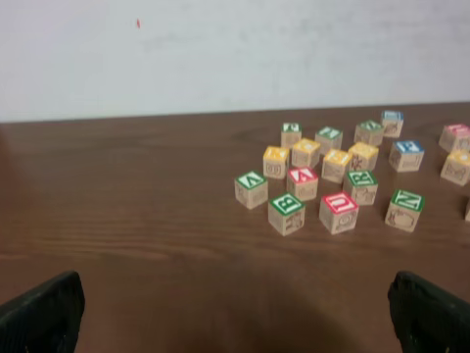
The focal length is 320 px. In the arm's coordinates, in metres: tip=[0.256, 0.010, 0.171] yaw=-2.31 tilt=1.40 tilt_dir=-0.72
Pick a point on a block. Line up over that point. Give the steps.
Block: at (286, 207)
Going straight down, the gripper lands: below the image
Gap right in the image ≈ 0.047 m
Gap up in the image ≈ 0.200 m
Image right, in the arm's axes = (cos(yaw), sin(yaw)) = (cos(-2.31), sin(-2.31)) = (-0.674, -0.739)
Image up, in the arm's axes = (-sin(yaw), cos(yaw)) = (0.739, -0.674)
Move = gap right · image right + gap up · image up = 0.047 · (-0.674, -0.739) + 0.200 · (0.739, -0.674) = (0.116, -0.170) m
Goal = tip + move = (0.256, 0.010) + (0.116, -0.170) = (0.372, -0.160) m
Distance to move = √(0.116² + (-0.170)²) = 0.206 m
Lined up already (within 0.02 m)? 0.206 ≥ 0.02, so no
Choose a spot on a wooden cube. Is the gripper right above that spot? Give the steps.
Wooden cube: at (339, 206)
Going straight down, the gripper lands: below the image
Gap right in the image ≈ 0.103 m
Gap up in the image ≈ 0.198 m
Image right, in the arm's axes = (cos(yaw), sin(yaw)) = (cos(-2.31), sin(-2.31)) = (-0.674, -0.739)
Image up, in the arm's axes = (-sin(yaw), cos(yaw)) = (0.739, -0.674)
Move = gap right · image right + gap up · image up = 0.103 · (-0.674, -0.739) + 0.198 · (0.739, -0.674) = (0.077, -0.210) m
Goal = tip + move = (0.256, 0.010) + (0.077, -0.210) = (0.333, -0.200) m
Distance to move = √(0.077² + (-0.210)²) = 0.224 m
Lined up (within 0.02 m)? 0.224 ≥ 0.02, so no
